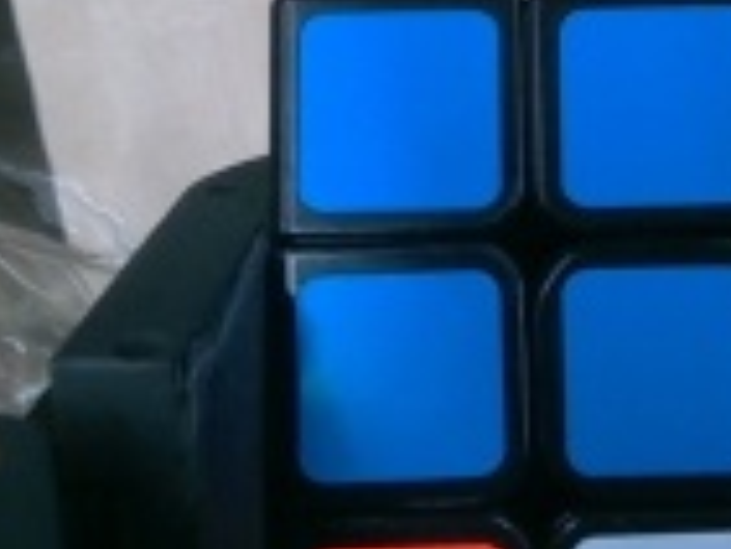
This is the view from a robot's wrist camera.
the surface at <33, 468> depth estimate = 7cm
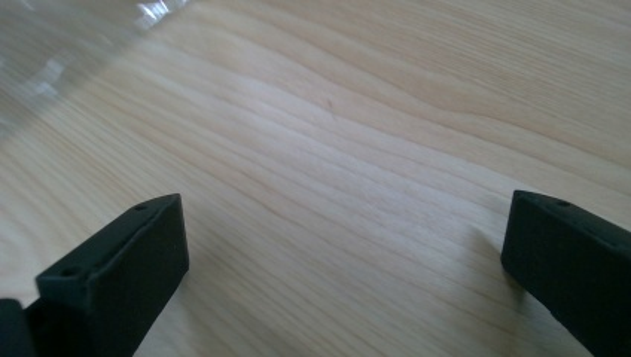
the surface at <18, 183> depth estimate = 11cm
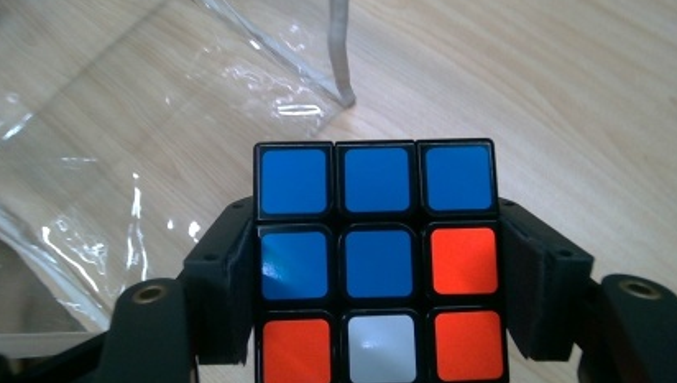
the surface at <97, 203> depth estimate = 27cm
